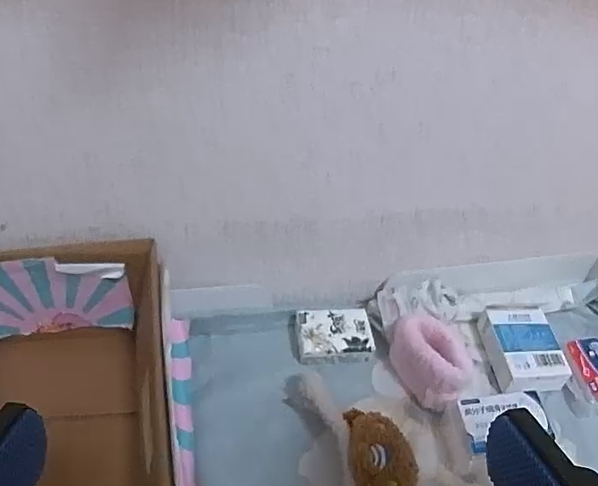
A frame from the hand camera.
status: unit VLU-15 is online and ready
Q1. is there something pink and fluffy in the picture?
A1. yes, there's a pink fluffy ring-shaped thing on the right side.

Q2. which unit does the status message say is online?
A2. VLU-15

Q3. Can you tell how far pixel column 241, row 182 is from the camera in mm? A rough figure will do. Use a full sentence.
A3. Along the camera's viewing axis, pixel column 241, row 182 is 387 millimeters out.

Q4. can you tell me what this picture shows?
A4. it shows a cardboard box on the left and a pale blue surface with small boxes, a soft toy and a fluffy pink item, all in front of a plain light wall.

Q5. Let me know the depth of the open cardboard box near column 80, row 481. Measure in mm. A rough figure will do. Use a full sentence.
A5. Seen from the camera, the open cardboard box near column 80, row 481 lies at a depth of 325 millimeters.

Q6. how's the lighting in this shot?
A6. it's a bit dim and flat, but you can still make things out.

